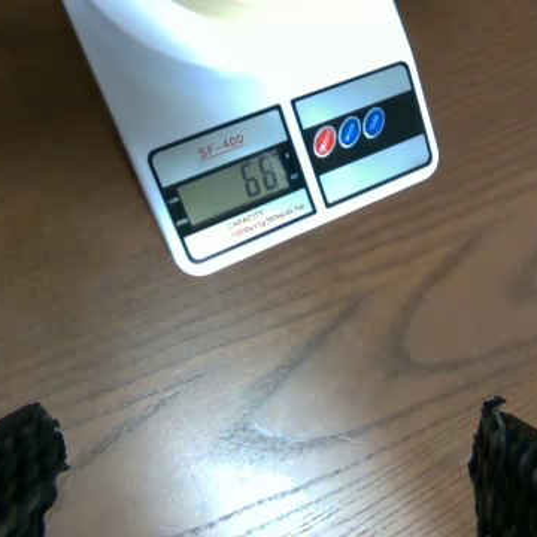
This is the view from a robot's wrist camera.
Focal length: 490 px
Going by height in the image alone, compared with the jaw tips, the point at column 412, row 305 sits higher.
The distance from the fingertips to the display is 154 mm.
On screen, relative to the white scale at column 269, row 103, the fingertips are lower.
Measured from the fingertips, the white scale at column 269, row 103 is 173 mm away.
